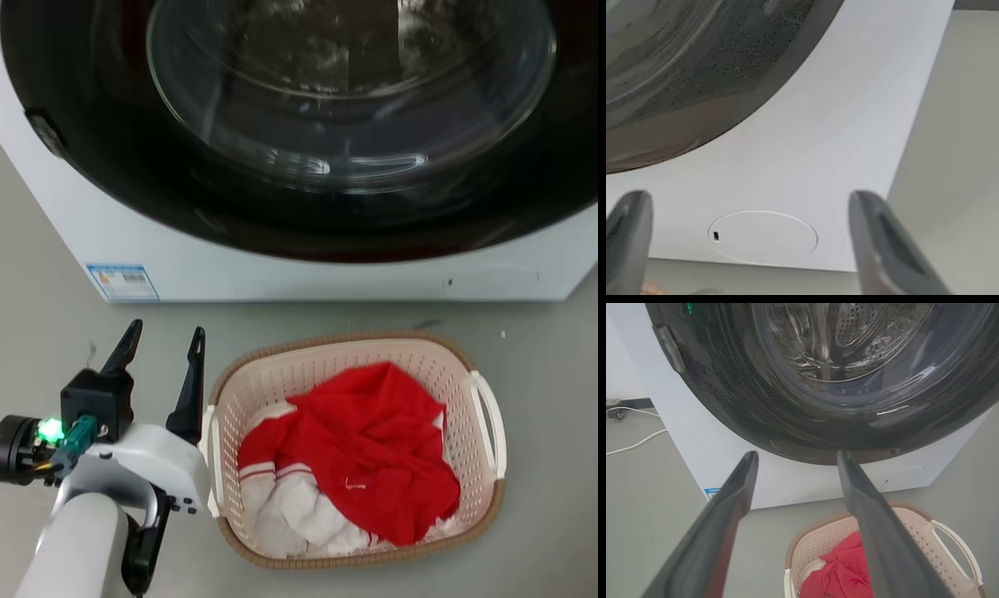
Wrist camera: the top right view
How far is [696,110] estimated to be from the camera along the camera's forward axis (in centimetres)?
33.5

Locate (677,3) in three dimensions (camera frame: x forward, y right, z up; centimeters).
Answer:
(29.3, -7.4, 8.5)

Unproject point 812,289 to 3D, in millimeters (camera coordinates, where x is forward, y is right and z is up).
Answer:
(574, 11, -163)

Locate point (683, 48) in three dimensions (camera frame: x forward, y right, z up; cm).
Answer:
(30.9, -7.4, 6.2)

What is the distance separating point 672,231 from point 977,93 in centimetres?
53.7

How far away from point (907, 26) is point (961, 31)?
653 millimetres

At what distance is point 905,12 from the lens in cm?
32.5

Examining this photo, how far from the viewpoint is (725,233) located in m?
0.513

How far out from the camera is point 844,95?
14.78 inches

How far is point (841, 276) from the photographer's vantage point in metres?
0.589

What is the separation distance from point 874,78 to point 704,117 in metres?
0.122

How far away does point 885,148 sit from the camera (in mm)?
416

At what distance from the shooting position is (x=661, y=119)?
1.134 feet

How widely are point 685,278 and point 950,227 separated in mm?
333

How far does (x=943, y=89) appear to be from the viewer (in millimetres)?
826

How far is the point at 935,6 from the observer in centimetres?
32.1
